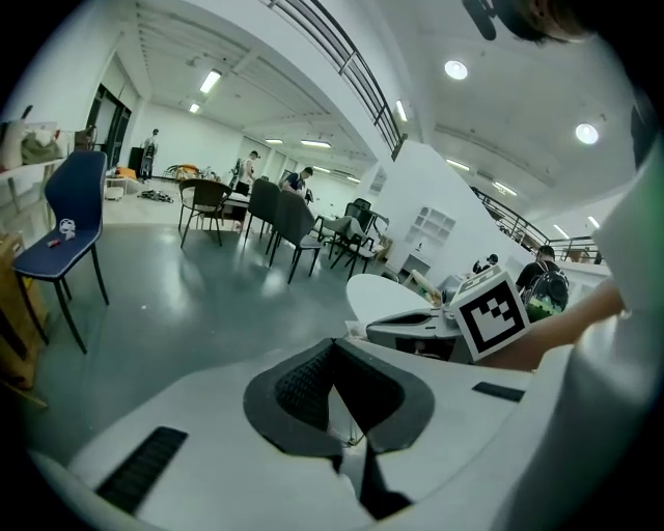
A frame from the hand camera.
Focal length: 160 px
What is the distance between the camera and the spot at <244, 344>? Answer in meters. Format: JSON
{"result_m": 0.81}
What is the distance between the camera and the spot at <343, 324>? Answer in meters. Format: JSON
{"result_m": 1.39}
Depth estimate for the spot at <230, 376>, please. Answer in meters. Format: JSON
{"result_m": 0.61}
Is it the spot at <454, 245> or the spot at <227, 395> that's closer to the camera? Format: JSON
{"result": "spot at <227, 395>"}
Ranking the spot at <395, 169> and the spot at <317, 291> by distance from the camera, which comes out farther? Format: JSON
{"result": "spot at <395, 169>"}
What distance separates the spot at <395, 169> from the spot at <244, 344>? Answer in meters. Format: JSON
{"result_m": 5.55}
